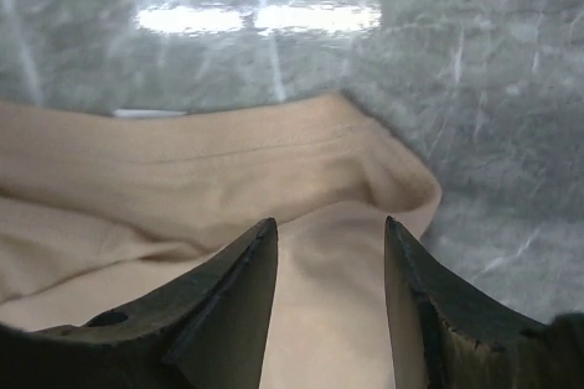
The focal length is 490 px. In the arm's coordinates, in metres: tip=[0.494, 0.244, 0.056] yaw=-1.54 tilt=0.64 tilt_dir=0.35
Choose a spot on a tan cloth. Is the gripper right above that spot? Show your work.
Tan cloth: at (72, 213)
Spot straight below the gripper: (352, 198)
Gap right in the picture ~ -0.122 m
Gap up in the picture ~ -0.015 m
Picture right, in the arm's axes = (cos(yaw), sin(yaw)) = (cos(-1.54), sin(-1.54)) = (0.031, -1.000)
Picture up, in the arm's axes = (-sin(yaw), cos(yaw)) = (1.000, 0.031)
Move = gap right * picture right + gap up * picture up = -0.122 * (0.031, -1.000) + (-0.015) * (1.000, 0.031) = (-0.019, 0.122) m
New position = tip + move = (0.494, 0.244) + (-0.019, 0.122) = (0.475, 0.366) m
Distance to move = sqrt((-0.019)**2 + 0.122**2) = 0.123 m
Lined up (within 0.02 m)? 0.123 >= 0.02, so no
